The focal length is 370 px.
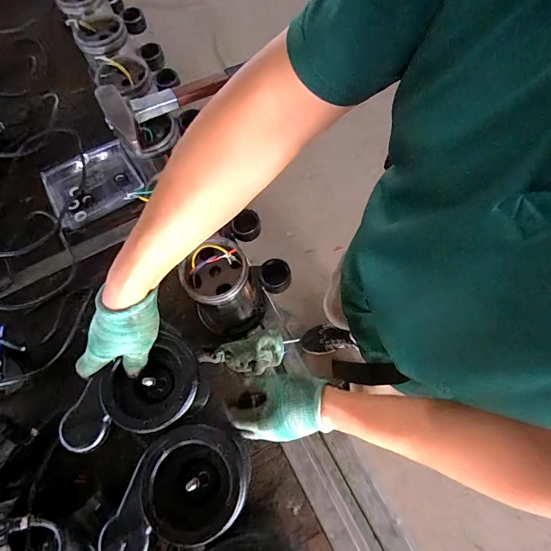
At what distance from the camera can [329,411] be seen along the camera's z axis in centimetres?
43.7

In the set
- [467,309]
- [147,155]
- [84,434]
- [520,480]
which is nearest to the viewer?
[467,309]

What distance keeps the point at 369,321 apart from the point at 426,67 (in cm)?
30.3

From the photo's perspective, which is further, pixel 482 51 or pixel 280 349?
pixel 280 349

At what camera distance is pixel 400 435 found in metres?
0.396

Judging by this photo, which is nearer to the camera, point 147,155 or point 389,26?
point 389,26

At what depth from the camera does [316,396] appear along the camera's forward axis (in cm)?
44.6

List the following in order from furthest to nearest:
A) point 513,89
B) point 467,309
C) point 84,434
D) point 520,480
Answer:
point 84,434
point 520,480
point 467,309
point 513,89

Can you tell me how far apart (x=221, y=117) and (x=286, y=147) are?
2.71 inches

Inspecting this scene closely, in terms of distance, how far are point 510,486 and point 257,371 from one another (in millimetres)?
350

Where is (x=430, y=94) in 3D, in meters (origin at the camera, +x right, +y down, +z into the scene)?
(0.109, -0.127, 0.262)

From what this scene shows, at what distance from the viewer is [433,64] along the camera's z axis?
254 mm

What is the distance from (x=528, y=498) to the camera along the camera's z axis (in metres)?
0.326

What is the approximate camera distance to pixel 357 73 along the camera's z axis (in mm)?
295

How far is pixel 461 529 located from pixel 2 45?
1872 millimetres

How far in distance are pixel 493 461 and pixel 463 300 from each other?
0.169 metres

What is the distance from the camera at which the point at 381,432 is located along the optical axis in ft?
1.329

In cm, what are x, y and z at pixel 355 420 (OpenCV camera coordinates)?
(9.0, 16.3, 42.0)

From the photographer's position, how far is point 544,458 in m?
0.327

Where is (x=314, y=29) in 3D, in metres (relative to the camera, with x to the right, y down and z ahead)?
(0.031, -0.192, 0.291)

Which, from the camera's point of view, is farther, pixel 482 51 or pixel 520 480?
pixel 520 480

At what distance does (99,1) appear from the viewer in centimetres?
69.4

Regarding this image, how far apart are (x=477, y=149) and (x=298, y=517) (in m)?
0.537
